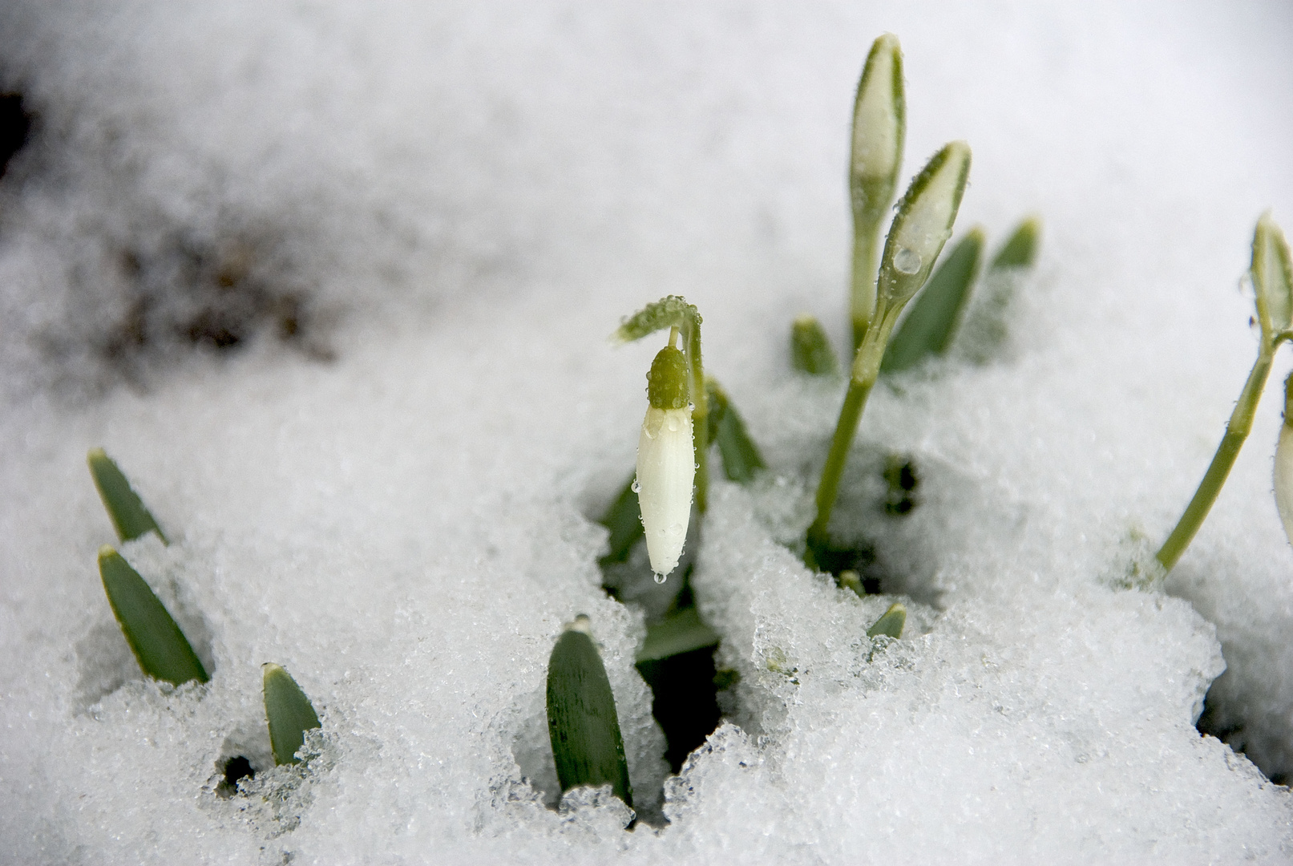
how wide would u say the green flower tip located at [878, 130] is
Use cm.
0.6 cm.

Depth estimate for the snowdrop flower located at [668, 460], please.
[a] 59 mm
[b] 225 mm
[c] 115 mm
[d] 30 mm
[c]

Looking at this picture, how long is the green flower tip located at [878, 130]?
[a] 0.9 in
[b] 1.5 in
[a]

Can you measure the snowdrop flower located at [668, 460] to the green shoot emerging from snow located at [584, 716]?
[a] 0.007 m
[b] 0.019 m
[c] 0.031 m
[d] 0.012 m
[c]

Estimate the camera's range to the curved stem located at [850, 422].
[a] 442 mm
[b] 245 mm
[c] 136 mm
[c]

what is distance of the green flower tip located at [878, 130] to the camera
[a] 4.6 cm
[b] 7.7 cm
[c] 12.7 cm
[c]

